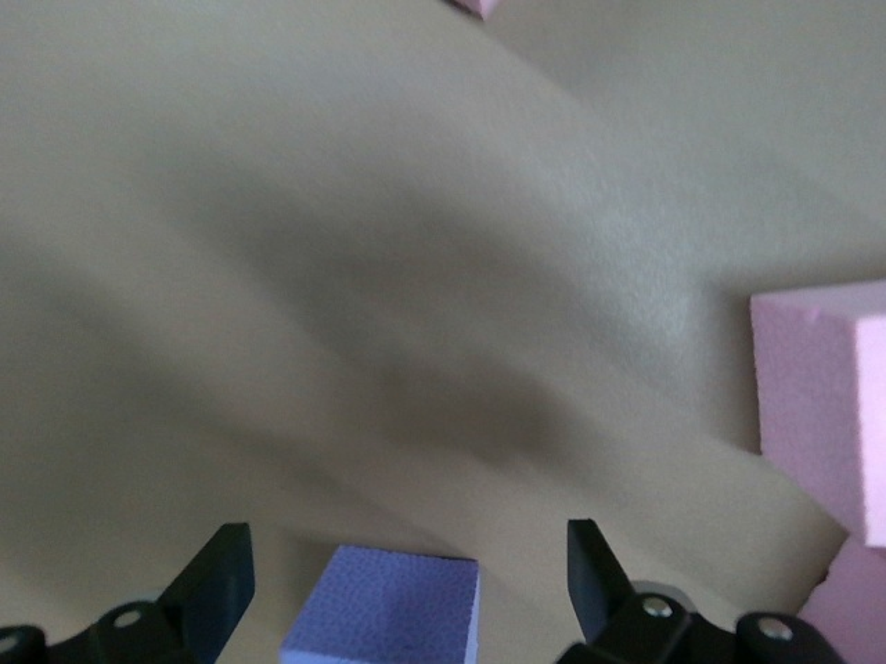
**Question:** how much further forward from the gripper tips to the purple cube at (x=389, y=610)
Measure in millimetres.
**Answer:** Something like 12 millimetres.

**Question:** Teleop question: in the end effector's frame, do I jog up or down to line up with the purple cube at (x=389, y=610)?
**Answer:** It's down in the gripper's frame.

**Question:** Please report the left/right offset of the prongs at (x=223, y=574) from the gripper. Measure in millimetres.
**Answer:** Just about 44 millimetres to the left.

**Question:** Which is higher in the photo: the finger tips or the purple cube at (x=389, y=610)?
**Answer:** In the photo, the finger tips appear higher than the purple cube at (x=389, y=610).

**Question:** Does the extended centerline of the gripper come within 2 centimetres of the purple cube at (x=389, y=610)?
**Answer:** No.

